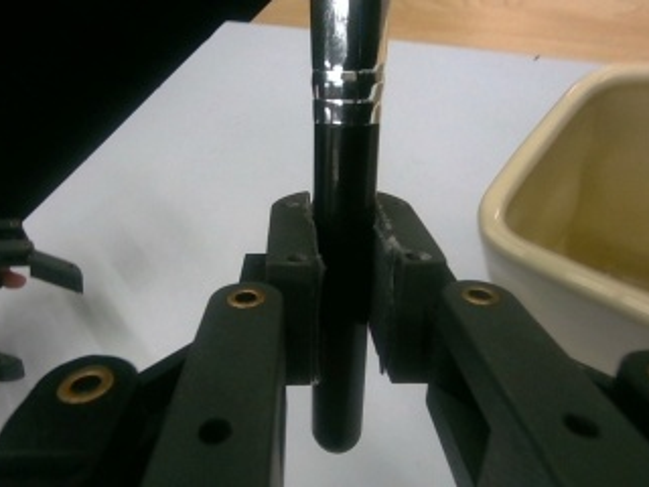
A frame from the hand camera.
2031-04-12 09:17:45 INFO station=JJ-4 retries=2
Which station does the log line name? JJ-4
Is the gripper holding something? Yes, it is.
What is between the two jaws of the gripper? A black handle with a silver metal part.
distance pixel x=218, y=141 and the brush handle at x=345, y=153
Tell me briefly. Looks like 35.3 cm.
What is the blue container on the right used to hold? The container isn't blue; it's cream coloured.
Would you say pixel x=394, y=358 sits under 20 cm away from the camera? Write 1 for yes and 0 for no. 1
